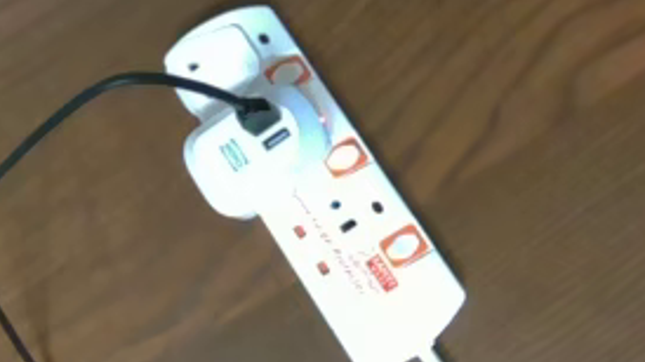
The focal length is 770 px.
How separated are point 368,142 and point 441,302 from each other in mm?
95

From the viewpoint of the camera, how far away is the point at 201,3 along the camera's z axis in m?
0.45

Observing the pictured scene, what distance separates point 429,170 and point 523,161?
4.7 centimetres

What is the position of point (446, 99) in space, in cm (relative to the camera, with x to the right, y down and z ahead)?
(6.4, -4.3, 42.3)

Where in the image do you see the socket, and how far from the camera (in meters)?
(321, 198), 0.395 meters

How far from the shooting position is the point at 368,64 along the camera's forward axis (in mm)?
430

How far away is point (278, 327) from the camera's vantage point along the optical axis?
1.358 feet

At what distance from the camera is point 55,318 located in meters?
0.43

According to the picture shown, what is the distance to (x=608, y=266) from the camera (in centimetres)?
40.2

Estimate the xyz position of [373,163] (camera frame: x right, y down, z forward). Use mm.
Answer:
(25, -9, 404)

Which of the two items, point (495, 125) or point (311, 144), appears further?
point (495, 125)

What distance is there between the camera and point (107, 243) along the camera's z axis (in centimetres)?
43.2

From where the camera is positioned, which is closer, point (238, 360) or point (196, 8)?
point (238, 360)

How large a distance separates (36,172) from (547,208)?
288 millimetres

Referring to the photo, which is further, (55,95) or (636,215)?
(55,95)

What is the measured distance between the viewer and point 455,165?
1.369 feet

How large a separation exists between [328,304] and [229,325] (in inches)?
2.44

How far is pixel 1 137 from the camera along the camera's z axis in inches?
17.69
